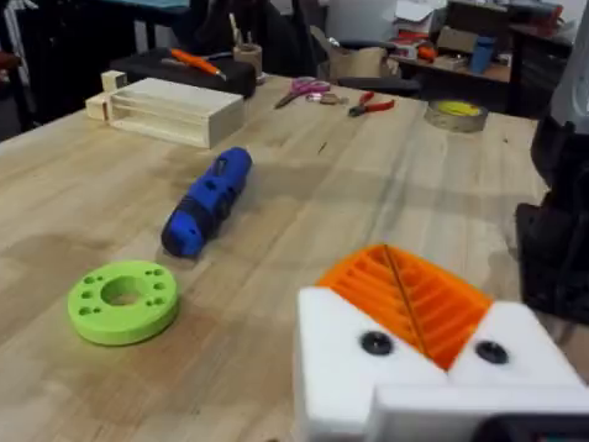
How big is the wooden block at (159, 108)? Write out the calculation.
Actual size ≈ 21.5 cm
Endpoints: (107, 98), (241, 125)
Apparent size = √((241 − 107)² + (125 − 98)²) = 137 px
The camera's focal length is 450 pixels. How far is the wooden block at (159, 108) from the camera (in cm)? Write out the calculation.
Distance from the camera = focal length × actual size / apparent size = 450 × 21.5 / 137 = 70.6 cm
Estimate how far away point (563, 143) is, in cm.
37.9
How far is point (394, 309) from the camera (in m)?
0.130
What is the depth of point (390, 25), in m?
2.448
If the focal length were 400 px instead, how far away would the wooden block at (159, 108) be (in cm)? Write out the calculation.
Distance from the camera = focal length × actual size / apparent size = 400 × 21.5 / 137 = 62.8 cm
